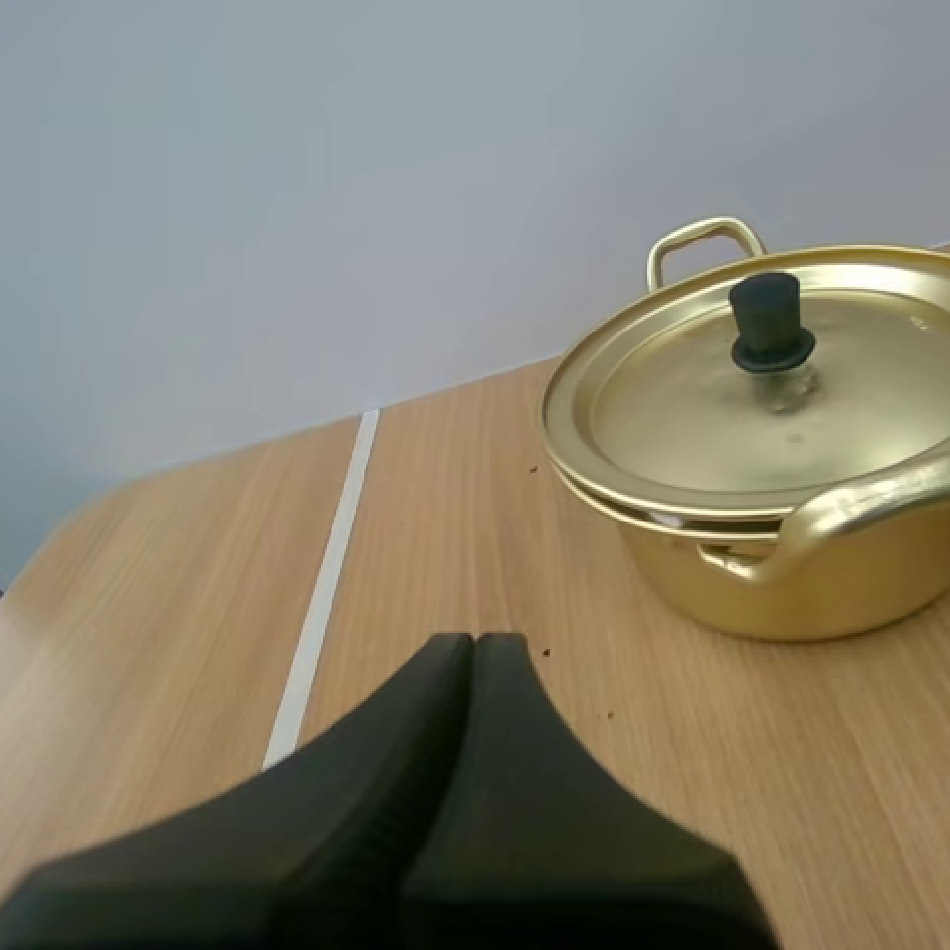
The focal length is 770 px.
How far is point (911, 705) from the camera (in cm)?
22.9
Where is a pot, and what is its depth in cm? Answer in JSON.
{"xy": [794, 426], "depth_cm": 23.3}
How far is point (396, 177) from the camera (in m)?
0.414
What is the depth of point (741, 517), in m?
0.205
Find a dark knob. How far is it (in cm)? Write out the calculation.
Position in the image: (772, 345)
Opposite edges: (771, 272), (774, 371)
Apparent size = √((774 − 771)² + (371 − 272)²) = 99 px
Real size ≈ 3.2 cm
Distance = focal length × real size / apparent size = 770 × 3.2 / 99 = 24.9 cm
